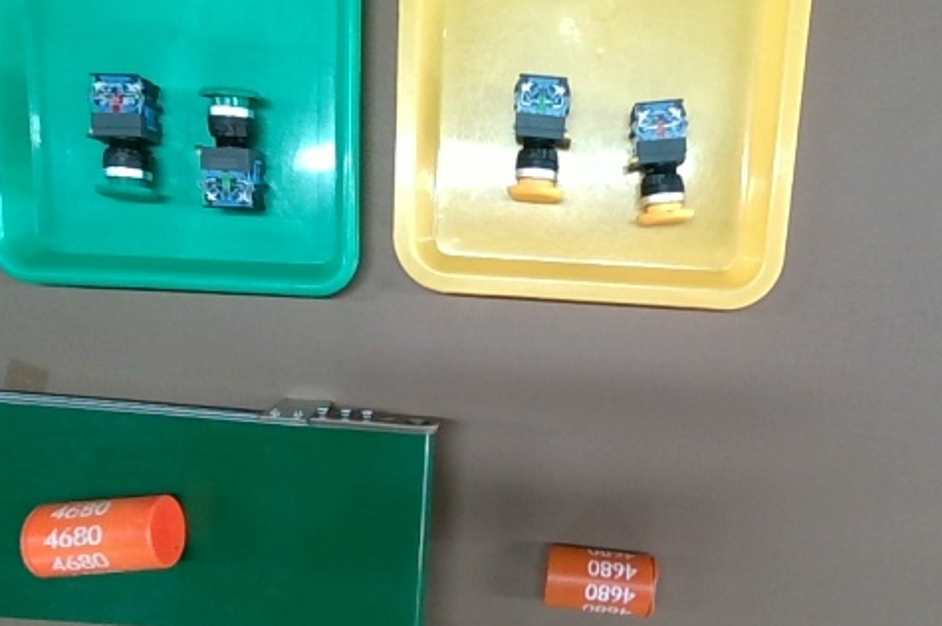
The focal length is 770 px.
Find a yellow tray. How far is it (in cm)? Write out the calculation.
Location: (643, 4)
Edge pixels: (397, 96), (797, 109)
Size in pixels = √((797 − 397)² + (109 − 96)²) = 400 px
Physical size ≈ 26.7 cm
Depth = focal length × physical size ÷ size in pixels = 770 × 26.7 ÷ 400 = 51.4 cm
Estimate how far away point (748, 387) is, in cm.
56.1
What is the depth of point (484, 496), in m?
0.574
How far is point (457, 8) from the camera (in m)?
0.517
